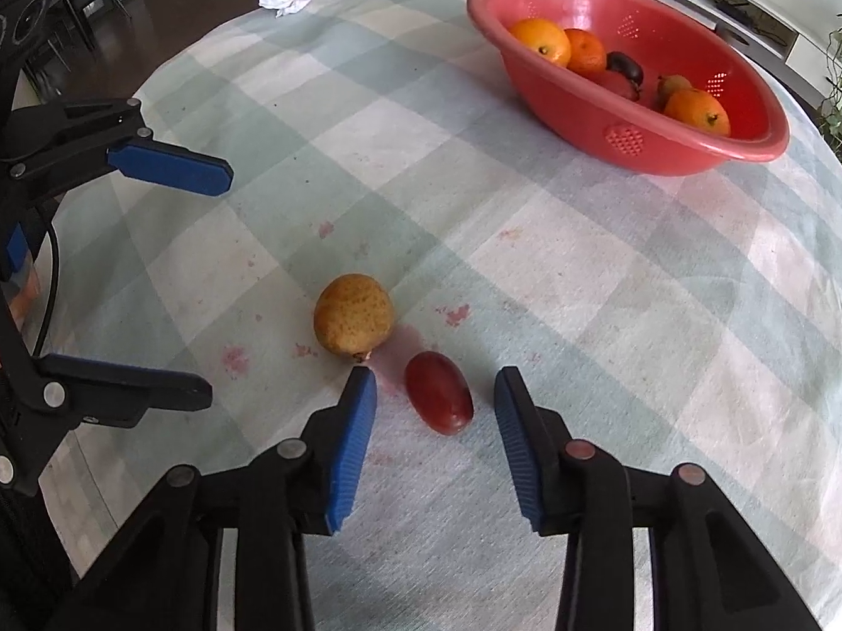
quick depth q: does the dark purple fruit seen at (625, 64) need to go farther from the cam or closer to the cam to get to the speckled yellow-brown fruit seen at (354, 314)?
closer
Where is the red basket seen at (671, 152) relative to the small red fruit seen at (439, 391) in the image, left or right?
right
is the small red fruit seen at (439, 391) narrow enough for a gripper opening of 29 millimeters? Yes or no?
yes
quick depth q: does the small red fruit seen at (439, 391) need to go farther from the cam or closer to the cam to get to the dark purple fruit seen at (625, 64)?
farther
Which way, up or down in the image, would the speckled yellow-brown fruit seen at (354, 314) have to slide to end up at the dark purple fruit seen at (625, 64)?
up
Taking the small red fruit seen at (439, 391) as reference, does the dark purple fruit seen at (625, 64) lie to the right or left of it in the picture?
right
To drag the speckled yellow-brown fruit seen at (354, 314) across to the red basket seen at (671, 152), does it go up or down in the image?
up
